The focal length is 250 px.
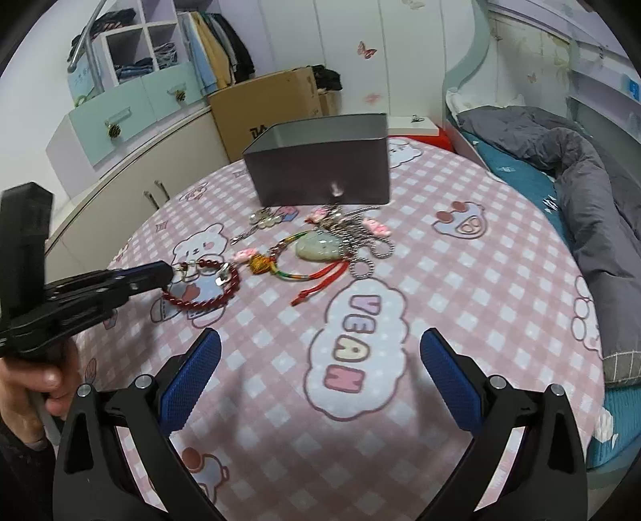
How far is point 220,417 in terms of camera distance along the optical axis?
121 millimetres

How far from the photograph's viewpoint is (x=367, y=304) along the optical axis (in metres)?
0.161

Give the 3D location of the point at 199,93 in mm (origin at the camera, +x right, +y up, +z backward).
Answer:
(-609, 849, -938)

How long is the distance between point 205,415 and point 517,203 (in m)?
0.338

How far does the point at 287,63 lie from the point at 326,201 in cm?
160.4

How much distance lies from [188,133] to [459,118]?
1.388m

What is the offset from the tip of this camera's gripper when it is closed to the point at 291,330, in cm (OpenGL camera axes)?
(-1.9, -0.9, -2.8)

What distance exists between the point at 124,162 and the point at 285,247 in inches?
30.42

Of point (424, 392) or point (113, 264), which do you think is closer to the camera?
point (424, 392)

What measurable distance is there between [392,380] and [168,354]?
16.3 centimetres

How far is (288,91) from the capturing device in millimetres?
832

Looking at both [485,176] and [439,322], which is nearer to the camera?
[439,322]

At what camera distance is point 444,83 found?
1.150m

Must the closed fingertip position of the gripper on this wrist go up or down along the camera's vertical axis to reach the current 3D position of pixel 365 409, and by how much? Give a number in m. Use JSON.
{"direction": "down", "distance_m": 0.043}

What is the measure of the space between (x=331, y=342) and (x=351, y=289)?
42 mm

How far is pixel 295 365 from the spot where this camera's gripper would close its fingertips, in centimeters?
3.3

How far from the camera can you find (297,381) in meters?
0.133

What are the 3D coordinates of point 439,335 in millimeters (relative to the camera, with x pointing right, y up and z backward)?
(53, -33, -97)

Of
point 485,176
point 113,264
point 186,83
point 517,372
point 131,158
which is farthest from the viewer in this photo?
point 186,83

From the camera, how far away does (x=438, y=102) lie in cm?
126.8

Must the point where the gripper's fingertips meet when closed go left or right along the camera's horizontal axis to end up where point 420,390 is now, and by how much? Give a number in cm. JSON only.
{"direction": "right", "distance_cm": 5.4}

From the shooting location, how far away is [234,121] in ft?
3.143

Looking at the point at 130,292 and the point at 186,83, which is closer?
the point at 130,292

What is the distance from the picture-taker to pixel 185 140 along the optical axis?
0.832 meters

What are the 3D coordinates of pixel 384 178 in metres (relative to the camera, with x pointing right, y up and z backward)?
(0.059, 0.075, -0.211)

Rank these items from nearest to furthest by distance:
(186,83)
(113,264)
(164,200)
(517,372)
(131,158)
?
(517,372)
(113,264)
(131,158)
(164,200)
(186,83)

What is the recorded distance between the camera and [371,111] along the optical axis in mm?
1431
